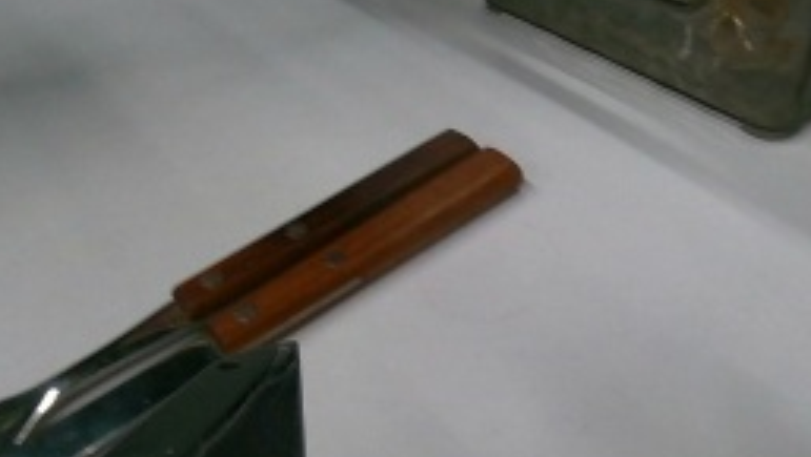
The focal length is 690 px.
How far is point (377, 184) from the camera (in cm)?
20.1
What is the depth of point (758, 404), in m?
0.152
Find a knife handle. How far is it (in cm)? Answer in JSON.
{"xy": [446, 203], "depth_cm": 19.3}
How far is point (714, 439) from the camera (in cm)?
14.8
